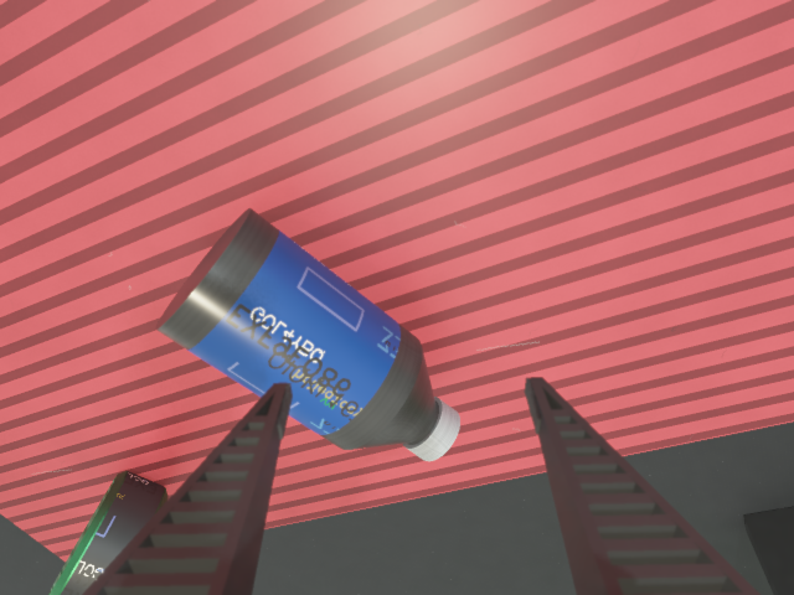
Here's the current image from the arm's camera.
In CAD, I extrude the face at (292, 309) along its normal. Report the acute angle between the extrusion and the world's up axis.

~52°

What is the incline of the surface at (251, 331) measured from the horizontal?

~22°

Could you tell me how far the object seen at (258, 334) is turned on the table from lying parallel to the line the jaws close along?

~45°

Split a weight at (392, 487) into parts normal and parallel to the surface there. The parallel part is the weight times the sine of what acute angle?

~0°

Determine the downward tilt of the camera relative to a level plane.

~53°

